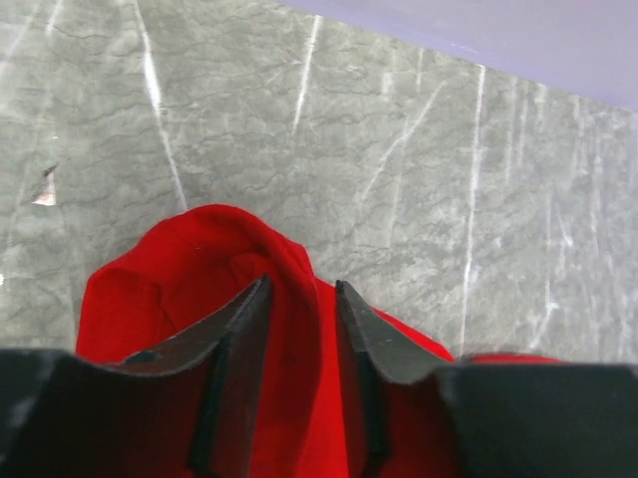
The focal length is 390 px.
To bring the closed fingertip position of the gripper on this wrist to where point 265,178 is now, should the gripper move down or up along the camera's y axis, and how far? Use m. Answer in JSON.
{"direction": "up", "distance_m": 0.047}

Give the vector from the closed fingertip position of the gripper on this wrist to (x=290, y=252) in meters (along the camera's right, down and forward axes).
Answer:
(-0.005, -0.013, 0.014)

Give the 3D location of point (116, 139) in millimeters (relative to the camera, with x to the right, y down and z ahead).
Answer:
(-76, -39, 147)

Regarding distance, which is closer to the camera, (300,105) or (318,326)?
(318,326)

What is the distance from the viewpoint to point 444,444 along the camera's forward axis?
37 mm

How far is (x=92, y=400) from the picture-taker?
4.3 cm

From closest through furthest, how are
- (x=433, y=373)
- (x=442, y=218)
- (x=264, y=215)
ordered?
1. (x=433, y=373)
2. (x=264, y=215)
3. (x=442, y=218)

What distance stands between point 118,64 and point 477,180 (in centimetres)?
23.3

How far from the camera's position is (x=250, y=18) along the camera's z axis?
0.180 m

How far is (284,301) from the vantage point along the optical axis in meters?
0.163

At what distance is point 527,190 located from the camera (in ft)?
1.050

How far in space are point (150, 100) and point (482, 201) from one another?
8.97 inches

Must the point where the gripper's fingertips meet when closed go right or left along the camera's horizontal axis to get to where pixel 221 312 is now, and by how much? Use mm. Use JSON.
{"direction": "left", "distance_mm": 20}

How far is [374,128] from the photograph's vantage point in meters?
0.223

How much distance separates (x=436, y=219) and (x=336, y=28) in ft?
0.420

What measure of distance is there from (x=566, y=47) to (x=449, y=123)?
4.62 inches

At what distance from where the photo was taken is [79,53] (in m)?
0.140

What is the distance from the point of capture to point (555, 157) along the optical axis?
1.148 feet

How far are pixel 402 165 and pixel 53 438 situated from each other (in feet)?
0.729

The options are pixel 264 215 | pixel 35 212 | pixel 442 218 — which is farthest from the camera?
pixel 442 218

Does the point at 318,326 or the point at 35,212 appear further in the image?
the point at 318,326

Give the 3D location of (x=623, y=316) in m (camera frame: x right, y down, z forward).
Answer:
(0.341, 0.083, 0.429)

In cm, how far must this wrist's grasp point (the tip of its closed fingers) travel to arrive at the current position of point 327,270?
5.3

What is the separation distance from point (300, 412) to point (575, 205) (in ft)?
1.133

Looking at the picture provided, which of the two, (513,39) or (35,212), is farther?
(513,39)

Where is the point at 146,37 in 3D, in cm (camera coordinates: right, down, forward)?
(-6.8, -8.2, 15.4)

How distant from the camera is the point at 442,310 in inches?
9.89
